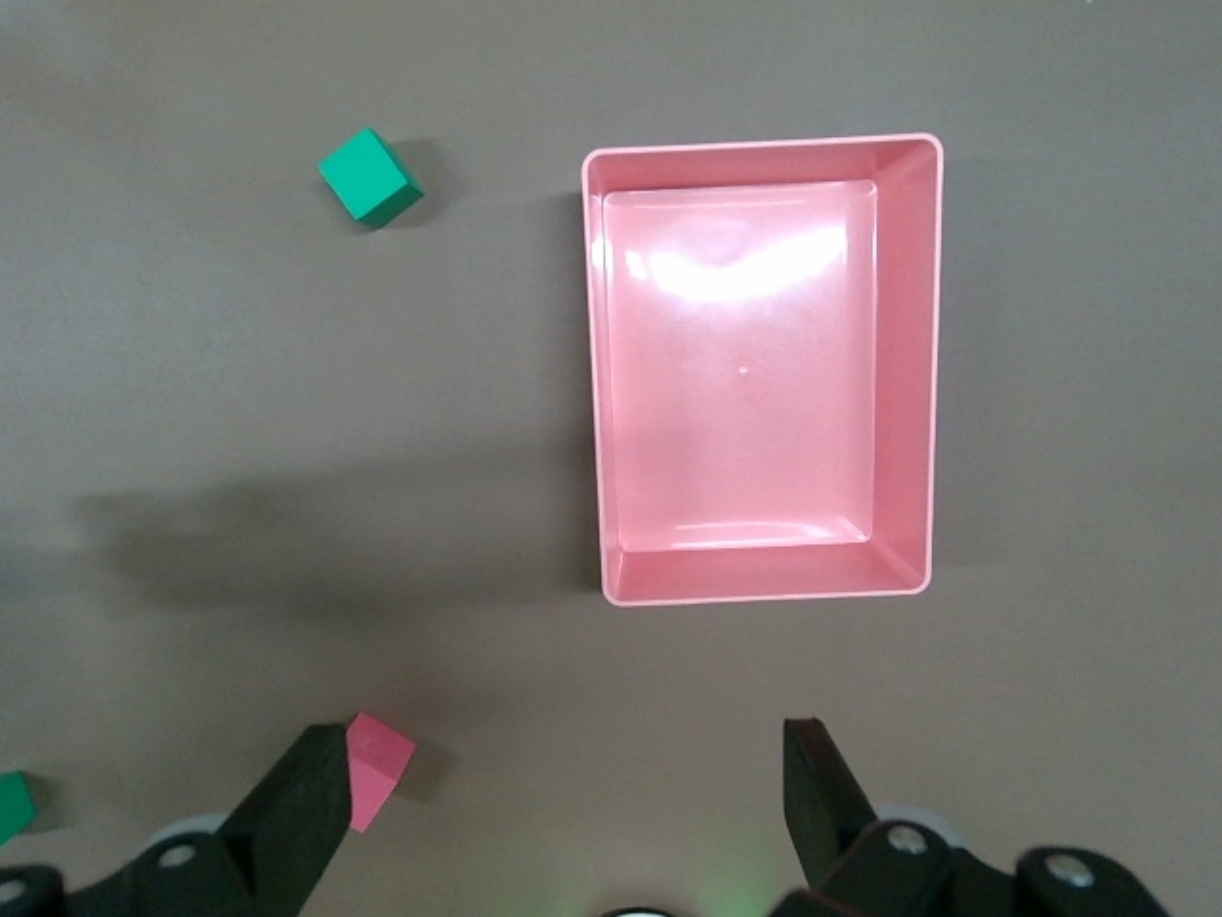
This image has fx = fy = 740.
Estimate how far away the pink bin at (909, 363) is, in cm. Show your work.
Actual size ≈ 32.2 cm
Opposite edges: (761, 144), (781, 598)
Apparent size = √((781 − 761)² + (598 − 144)²) = 454 px
Distance = focal length × actual size / apparent size = 740 × 32.2 / 454 = 52.5 cm
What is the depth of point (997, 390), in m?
0.608
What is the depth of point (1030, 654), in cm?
65.2
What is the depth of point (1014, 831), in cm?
68.6
